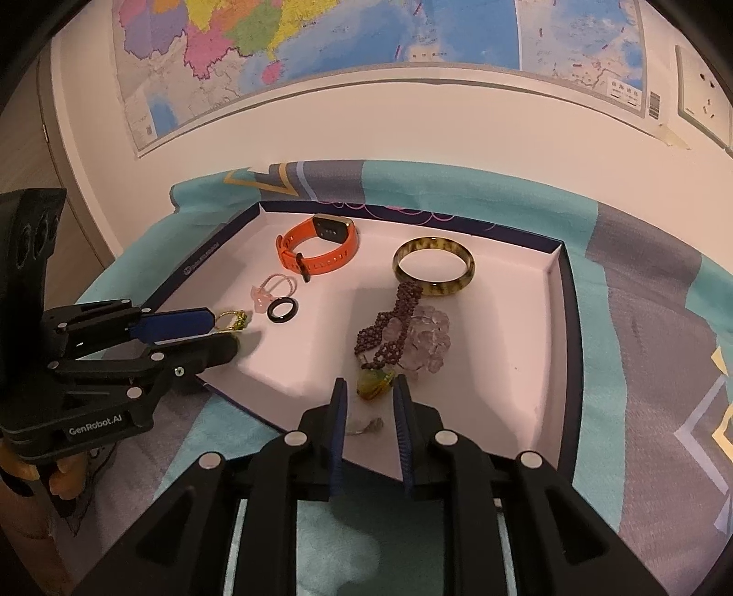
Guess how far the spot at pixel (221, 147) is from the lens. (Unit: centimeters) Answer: The distance from the camera to the spot at pixel (221, 147) is 34.7 centimeters.
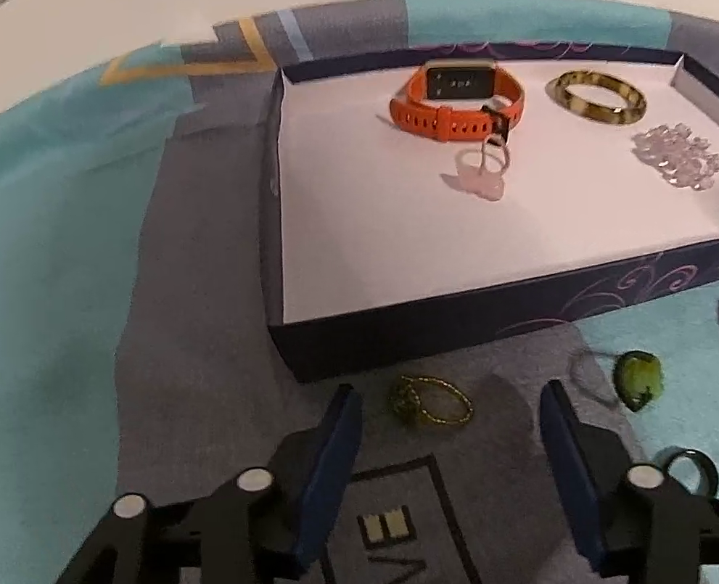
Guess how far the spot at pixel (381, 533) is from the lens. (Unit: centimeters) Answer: The distance from the camera to the spot at pixel (381, 533) is 11.2 centimeters.
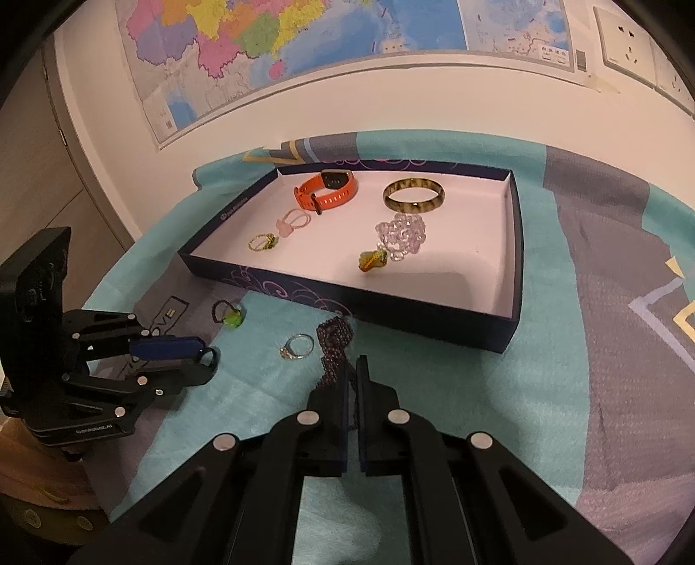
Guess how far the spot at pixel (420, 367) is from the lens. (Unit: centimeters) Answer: The distance from the camera to the spot at pixel (420, 367) is 13.9 centimeters.
